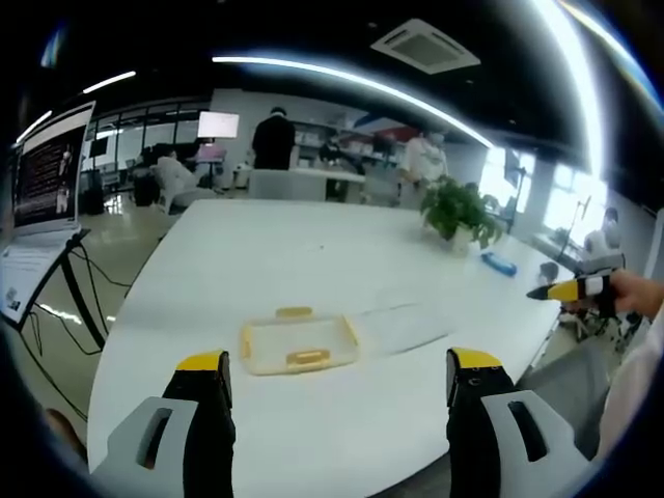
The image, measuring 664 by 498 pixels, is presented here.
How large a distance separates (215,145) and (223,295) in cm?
273.0

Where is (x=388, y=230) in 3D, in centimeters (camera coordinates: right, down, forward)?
(22.2, -8.4, 95.5)

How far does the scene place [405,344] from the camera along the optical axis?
1.144 feet

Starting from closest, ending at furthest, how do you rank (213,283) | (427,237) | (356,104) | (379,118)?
(213,283) < (427,237) < (356,104) < (379,118)

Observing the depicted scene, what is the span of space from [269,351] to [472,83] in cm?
434.4

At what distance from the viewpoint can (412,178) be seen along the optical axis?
1.630 m

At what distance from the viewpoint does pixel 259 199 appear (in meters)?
1.105

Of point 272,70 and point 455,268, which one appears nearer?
point 455,268

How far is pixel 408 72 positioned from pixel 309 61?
1.674 metres

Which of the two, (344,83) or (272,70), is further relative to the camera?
(344,83)

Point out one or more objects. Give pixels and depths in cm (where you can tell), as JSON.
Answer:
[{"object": "stand", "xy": [47, 171]}, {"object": "white table", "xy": [311, 260], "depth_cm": 58.6}]

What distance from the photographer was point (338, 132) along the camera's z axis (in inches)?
177.70

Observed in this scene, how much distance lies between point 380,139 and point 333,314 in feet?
17.305

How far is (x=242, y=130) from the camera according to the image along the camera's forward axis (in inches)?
141.11

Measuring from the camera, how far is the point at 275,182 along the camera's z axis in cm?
110.0

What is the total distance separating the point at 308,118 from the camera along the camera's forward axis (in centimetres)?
411.4

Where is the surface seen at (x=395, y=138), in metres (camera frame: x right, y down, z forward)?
(1.481, -2.865, 5.026)

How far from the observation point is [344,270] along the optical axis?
1.861ft
